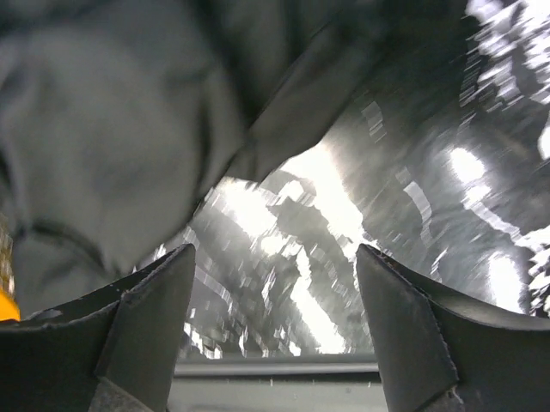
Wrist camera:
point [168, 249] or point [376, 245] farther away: point [168, 249]
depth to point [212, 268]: 11.5 inches
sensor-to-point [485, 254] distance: 7.9 inches
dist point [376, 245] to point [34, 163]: 11.1 inches
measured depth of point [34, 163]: 10.9 inches
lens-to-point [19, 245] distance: 12.6 inches
